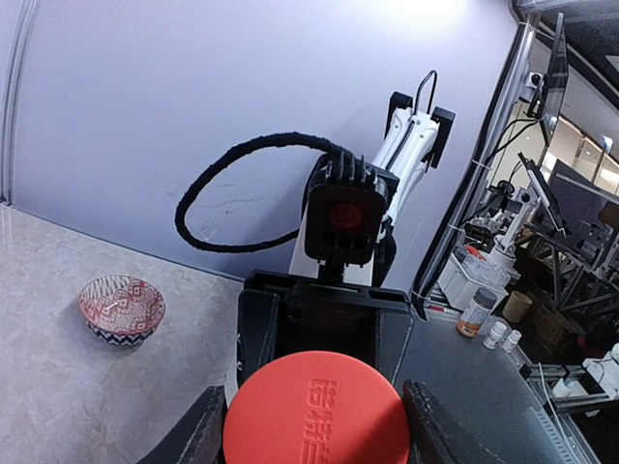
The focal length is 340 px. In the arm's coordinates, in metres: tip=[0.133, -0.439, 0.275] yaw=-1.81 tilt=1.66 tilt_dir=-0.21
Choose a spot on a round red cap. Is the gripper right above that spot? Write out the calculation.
Round red cap: pixel (314, 406)
Going straight down, the gripper lands at: (315, 401)
Gap right in the image ~ -0.003 m
Gap up in the image ~ -0.009 m
Image right, in the arm's axes = (cos(yaw), sin(yaw)) = (cos(-1.81), sin(-1.81)) = (-0.237, -0.972)
Image up, in the arm's axes = (-sin(yaw), cos(yaw)) = (0.972, -0.237)
Move = gap right * image right + gap up * image up = -0.003 * (-0.237, -0.972) + (-0.009) * (0.972, -0.237) = (-0.008, 0.005) m
New position = tip + move = (0.133, -0.439) + (-0.008, 0.005) = (0.125, -0.434) m
Distance to move = sqrt((-0.008)**2 + 0.005**2) = 0.009 m
Lined up (within 0.02 m)? 0.009 < 0.02, so yes
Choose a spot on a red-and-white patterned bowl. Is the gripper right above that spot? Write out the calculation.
Red-and-white patterned bowl: pixel (123, 308)
Going straight down, the gripper lands at: (315, 401)
Gap right in the image ~ -0.201 m
Gap up in the image ~ 0.293 m
Image right, in the arm's axes = (cos(yaw), sin(yaw)) = (cos(-1.81), sin(-1.81)) = (-0.237, -0.972)
Image up, in the arm's axes = (-sin(yaw), cos(yaw)) = (0.972, -0.237)
Move = gap right * image right + gap up * image up = -0.201 * (-0.237, -0.972) + 0.293 * (0.972, -0.237) = (0.332, 0.126) m
New position = tip + move = (0.133, -0.439) + (0.332, 0.126) = (0.465, -0.313) m
Distance to move = sqrt(0.332**2 + 0.126**2) = 0.355 m
Lined up (within 0.02 m)? 0.355 >= 0.02, so no
